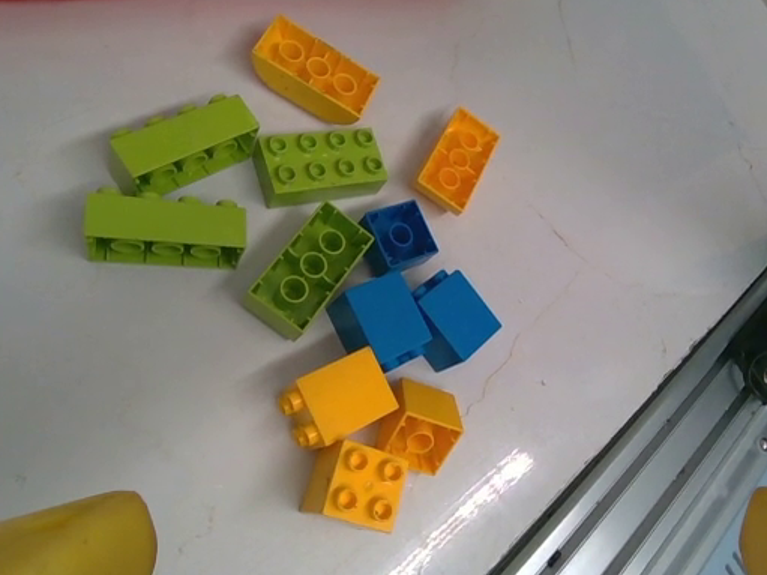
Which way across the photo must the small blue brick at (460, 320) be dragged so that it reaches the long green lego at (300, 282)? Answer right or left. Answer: Left
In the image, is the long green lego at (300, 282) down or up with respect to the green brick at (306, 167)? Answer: Down
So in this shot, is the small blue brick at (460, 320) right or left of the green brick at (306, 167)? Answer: Right
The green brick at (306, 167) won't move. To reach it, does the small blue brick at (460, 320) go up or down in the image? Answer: Up
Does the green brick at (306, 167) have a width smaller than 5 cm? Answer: Yes
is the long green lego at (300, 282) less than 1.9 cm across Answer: No
